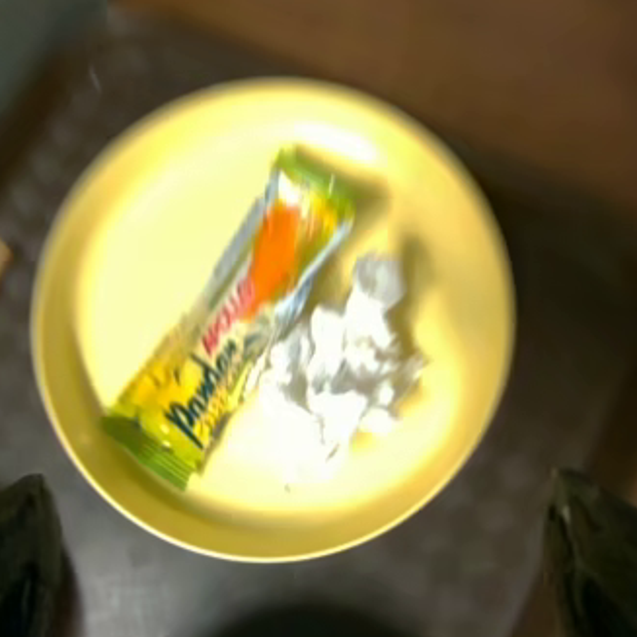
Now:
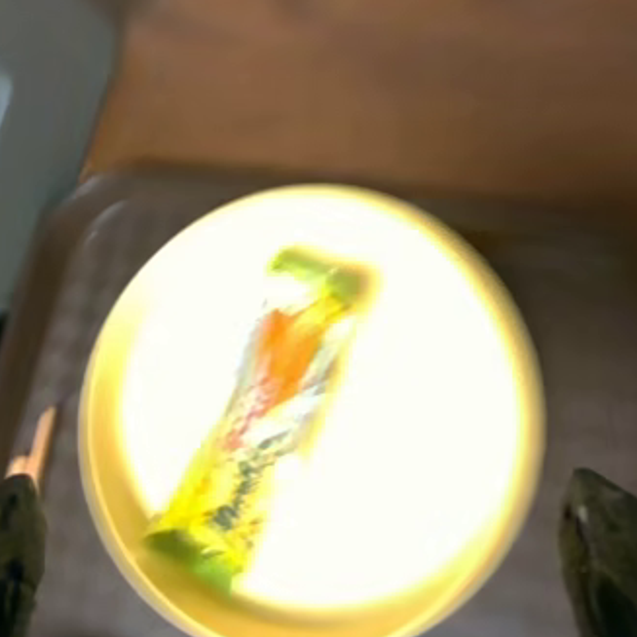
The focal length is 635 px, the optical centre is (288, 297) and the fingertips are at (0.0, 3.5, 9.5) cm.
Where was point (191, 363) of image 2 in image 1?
[173, 240]
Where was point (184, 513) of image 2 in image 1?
[139, 401]
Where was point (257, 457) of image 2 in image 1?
[222, 358]
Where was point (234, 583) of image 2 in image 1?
[188, 483]
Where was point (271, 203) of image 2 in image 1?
[292, 91]
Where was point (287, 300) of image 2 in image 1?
[284, 198]
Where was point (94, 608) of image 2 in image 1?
[5, 458]
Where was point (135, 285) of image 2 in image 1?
[133, 138]
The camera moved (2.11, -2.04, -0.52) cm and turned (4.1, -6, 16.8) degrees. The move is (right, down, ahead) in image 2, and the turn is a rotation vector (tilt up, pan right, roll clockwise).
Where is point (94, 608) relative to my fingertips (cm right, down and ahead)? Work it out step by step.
Same point in image 1: (5, 458)
Lens distortion: small
Corrected for the turn = (5, 458) rotated by (-4.1, 6, -16.8) degrees = (138, 565)
Shift in x = 138 − 94 = 44 px
Pixels from centre = 138 − 288 = -150 px
Depth = (focal length × move right − pixels from centre × move ahead) ÷ shift = (635 × 2.11 − (-150) × (-0.52)) ÷ 44 = (1339.85 − 78) ÷ 44 = 1261.85 ÷ 44 = 28.7 cm
Right of the camera ≈ -8.8 cm
Down from the camera ≈ 14.2 cm
Offset = (right, down, depth) − fingertips = (-8.8, 14.2, 28.7) − (0.0, 3.5, 9.5) = (-8.8, 10.7, 19.2) cm
Between the fingers? no
